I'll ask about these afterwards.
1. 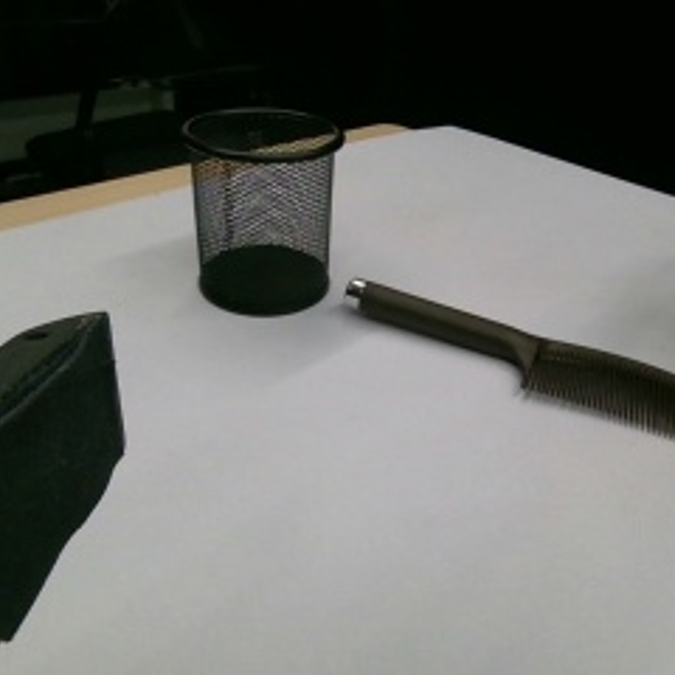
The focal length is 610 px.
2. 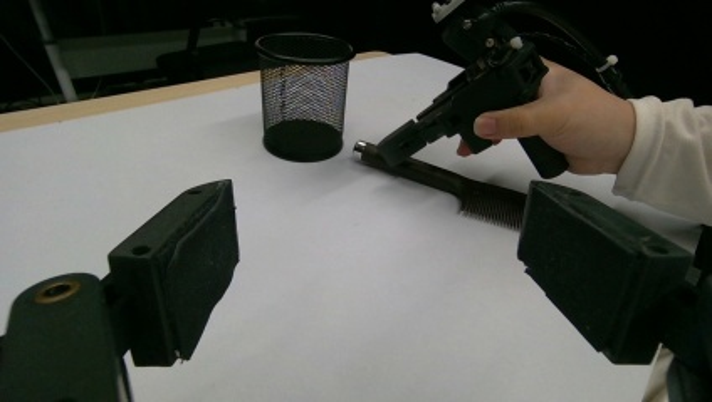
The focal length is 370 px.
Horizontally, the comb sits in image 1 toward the right.
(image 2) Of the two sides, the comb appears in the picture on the right.
